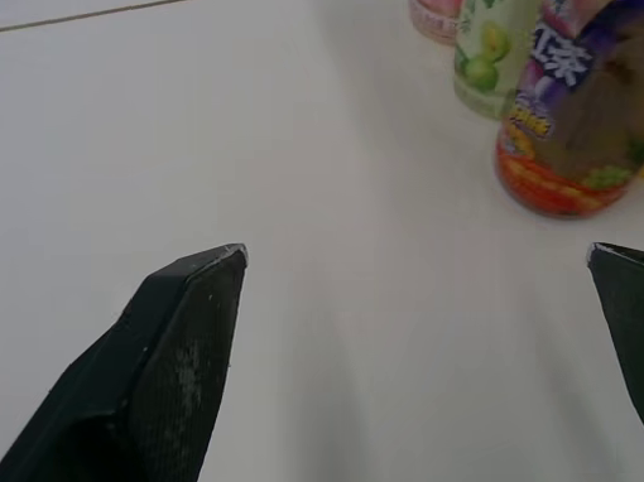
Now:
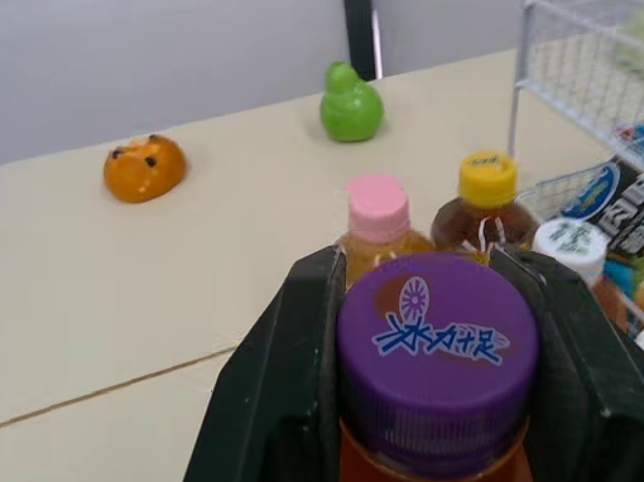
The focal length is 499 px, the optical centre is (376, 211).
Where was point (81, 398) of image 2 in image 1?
[105, 12]
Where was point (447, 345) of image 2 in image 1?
moved
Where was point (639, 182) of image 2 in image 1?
out of view
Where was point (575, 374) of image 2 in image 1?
on the gripper
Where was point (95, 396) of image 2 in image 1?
[121, 10]
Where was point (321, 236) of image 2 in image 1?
out of view
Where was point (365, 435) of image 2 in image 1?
on the gripper
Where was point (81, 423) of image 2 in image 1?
[109, 31]
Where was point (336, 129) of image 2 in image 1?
out of view
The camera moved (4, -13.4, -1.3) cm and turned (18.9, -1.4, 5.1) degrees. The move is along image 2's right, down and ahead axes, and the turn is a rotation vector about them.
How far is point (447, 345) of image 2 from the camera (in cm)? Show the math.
In image 1: it moved, so can't triangulate
Depth: about 6.9 cm
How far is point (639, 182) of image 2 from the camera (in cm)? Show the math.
In image 1: out of view, so can't triangulate
Depth: about 32.1 cm
